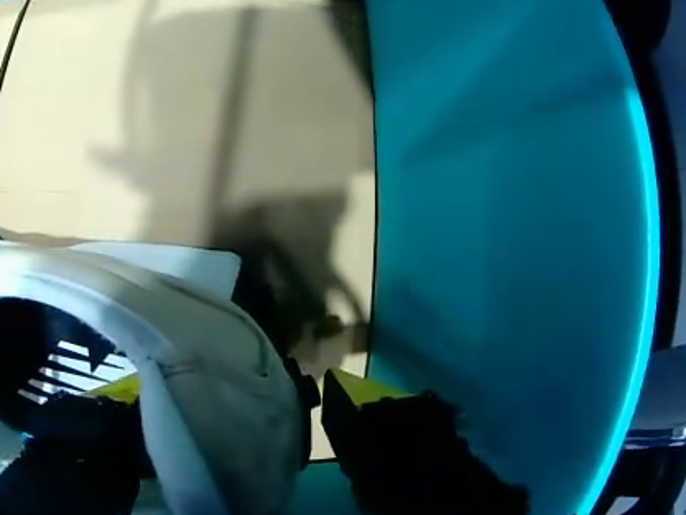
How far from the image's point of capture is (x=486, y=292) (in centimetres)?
10.2

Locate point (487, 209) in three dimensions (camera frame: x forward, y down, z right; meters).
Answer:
(0.102, -0.014, 0.046)

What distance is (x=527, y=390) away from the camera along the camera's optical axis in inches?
3.17

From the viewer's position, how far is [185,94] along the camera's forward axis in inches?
5.60

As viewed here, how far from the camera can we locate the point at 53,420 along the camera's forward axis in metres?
0.053

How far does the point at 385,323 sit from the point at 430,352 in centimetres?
3.8

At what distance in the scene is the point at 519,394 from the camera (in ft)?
0.274

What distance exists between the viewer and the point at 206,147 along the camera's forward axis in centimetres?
14.7

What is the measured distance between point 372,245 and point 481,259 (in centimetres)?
7.7

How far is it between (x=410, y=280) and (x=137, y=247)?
4.66 inches

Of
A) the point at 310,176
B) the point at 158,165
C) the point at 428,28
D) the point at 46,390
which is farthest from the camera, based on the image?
the point at 310,176

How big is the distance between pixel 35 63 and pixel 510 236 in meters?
0.234

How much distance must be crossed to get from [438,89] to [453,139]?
0.022m

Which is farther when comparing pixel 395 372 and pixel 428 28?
pixel 395 372

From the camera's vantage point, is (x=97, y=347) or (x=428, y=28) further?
(x=428, y=28)

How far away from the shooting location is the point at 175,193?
0.468ft

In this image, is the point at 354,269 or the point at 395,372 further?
the point at 354,269

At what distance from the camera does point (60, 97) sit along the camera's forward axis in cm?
11.9

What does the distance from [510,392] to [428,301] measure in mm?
52

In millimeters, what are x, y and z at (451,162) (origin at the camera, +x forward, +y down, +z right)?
(117, -33, 40)

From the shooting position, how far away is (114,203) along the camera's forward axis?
0.436 ft

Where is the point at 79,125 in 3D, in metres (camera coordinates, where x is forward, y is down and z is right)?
(0.124, -0.065, -0.124)

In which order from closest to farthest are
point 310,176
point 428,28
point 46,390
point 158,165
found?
1. point 46,390
2. point 428,28
3. point 158,165
4. point 310,176
